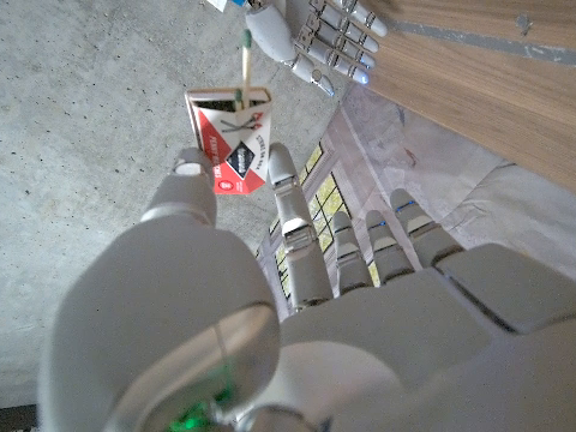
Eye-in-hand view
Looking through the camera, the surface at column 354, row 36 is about 14.1 inches away.
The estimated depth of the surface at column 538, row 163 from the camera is 14.8 inches.
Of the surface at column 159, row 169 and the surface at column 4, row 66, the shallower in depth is the surface at column 4, row 66.
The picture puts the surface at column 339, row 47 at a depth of 14.3 inches.
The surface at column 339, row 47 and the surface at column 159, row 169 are 24.4 inches apart.
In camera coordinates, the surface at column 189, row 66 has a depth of 27.3 inches.
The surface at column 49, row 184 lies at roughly 28.2 inches from the camera.
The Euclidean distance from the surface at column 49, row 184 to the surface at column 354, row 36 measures 30.2 inches.
